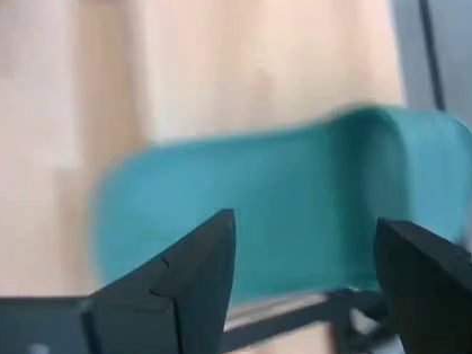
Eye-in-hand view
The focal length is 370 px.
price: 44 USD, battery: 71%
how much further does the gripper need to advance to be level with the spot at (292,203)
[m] 0.081 metres
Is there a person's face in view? No, there is no face in view.
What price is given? 44 USD
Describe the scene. A blurry teal object with a raised, curved part on the right rests on a light wood-coloured surface. Dark gripper fingers reach in from the bottom of the photo, with a grey area at the upper right.
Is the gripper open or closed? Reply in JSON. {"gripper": "open"}
